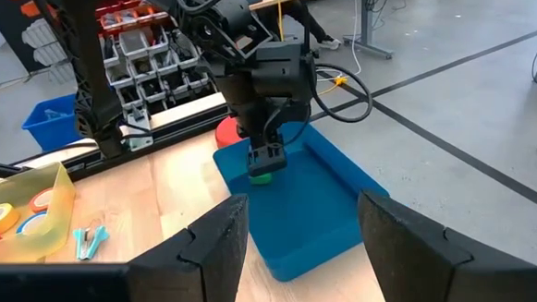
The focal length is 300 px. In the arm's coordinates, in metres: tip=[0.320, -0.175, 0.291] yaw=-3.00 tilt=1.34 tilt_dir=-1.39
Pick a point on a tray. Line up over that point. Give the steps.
Tray: pixel (302, 209)
Spot straight below the gripper: below the image
Gap right in the image: about -0.009 m
Gap up in the image: about 0.269 m
Image right, in the arm's axes = (cos(yaw), sin(yaw)) = (cos(-3.00), sin(-3.00)) = (-0.990, -0.141)
Image up, in the arm's axes = (-sin(yaw), cos(yaw)) = (0.141, -0.990)
Move = gap right * image right + gap up * image up = -0.009 * (-0.990, -0.141) + 0.269 * (0.141, -0.990) = (0.047, -0.265) m
New position = tip + move = (0.320, -0.175) + (0.047, -0.265) = (0.367, -0.440) m
Distance to move = sqrt(0.047^2 + (-0.265)^2) = 0.269 m
Lined up before the move (within 0.02 m)? 0.269 >= 0.02, so no
